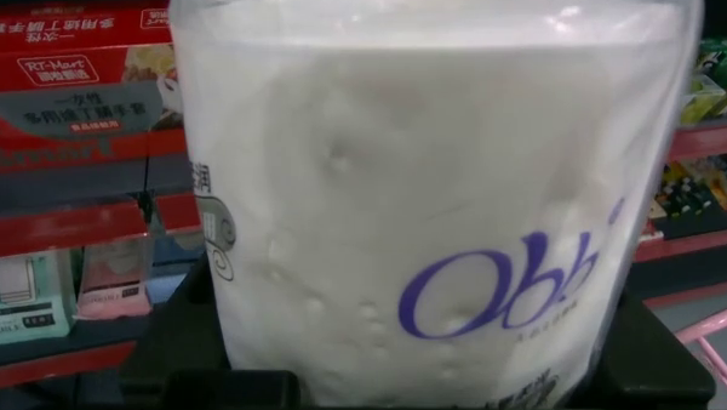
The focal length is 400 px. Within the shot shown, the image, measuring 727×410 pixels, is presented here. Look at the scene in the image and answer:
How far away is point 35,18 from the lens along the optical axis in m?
0.295

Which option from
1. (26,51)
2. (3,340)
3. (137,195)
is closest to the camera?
(26,51)

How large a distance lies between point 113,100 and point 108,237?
0.132 metres

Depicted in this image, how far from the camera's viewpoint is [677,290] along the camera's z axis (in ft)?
4.057

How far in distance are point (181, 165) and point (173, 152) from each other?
0.67 inches

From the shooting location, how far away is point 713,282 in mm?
1258

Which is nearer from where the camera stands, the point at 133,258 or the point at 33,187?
the point at 33,187

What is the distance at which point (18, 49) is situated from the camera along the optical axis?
0.278 metres

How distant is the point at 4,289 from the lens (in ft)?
2.098

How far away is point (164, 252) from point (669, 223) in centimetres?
108.0

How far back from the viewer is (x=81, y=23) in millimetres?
296

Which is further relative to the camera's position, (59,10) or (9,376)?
(9,376)

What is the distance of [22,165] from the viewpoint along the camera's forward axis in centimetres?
35.7

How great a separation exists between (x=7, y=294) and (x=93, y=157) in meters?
0.468

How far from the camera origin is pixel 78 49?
0.934 ft

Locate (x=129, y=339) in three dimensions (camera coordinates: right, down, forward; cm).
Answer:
(-40.8, 23.3, 68.3)

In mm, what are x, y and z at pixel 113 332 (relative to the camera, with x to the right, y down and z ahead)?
(-437, 223, 684)

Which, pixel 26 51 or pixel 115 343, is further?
pixel 115 343

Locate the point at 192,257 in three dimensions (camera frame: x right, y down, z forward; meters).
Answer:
(-0.314, 0.096, 0.718)

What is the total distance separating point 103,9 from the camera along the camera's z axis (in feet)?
1.004

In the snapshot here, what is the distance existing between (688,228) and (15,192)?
47.05 inches

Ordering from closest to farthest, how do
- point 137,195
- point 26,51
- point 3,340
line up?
point 26,51
point 137,195
point 3,340
